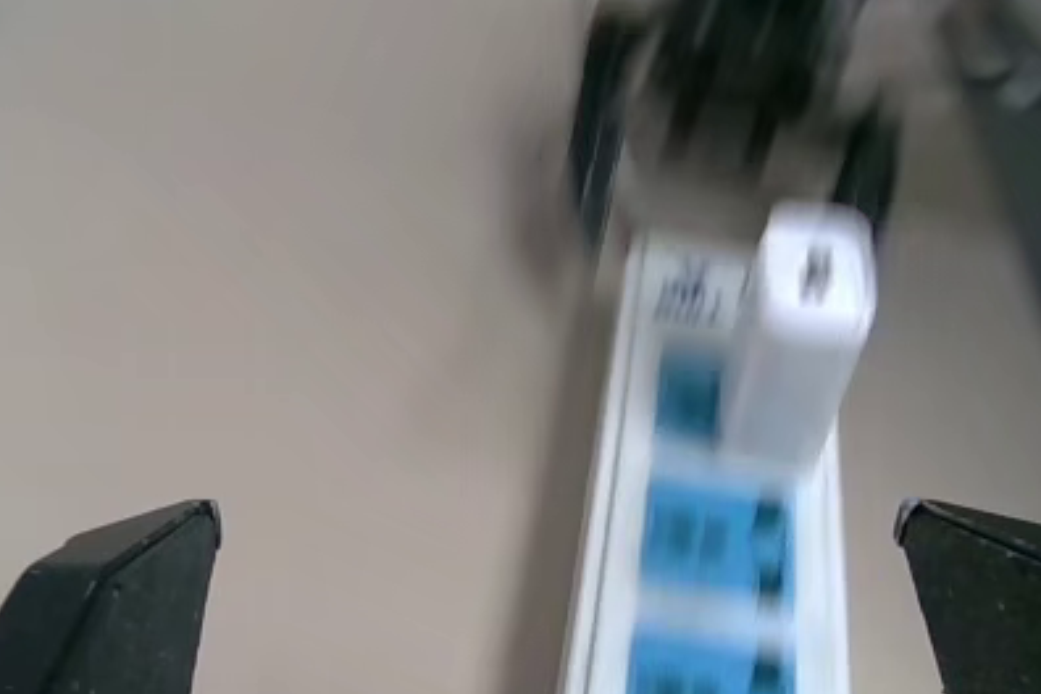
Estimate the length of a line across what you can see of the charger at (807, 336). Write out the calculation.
True size ≈ 2.2 cm
Endpoints: (748, 326), (860, 346)
Size in pixels = √((860 - 748)² + (346 - 326)²) = 114 px
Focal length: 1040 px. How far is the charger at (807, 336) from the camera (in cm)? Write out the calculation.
Distance = focal length × true size / size in pixels = 1040 × 2.2 / 114 = 20.1 cm
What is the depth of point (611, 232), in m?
0.35
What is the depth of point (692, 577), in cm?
22.1
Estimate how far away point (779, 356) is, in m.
0.21
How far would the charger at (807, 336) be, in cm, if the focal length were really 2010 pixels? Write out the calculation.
Distance = focal length × true size / size in pixels = 2010 × 2.2 / 114 = 38.8 cm
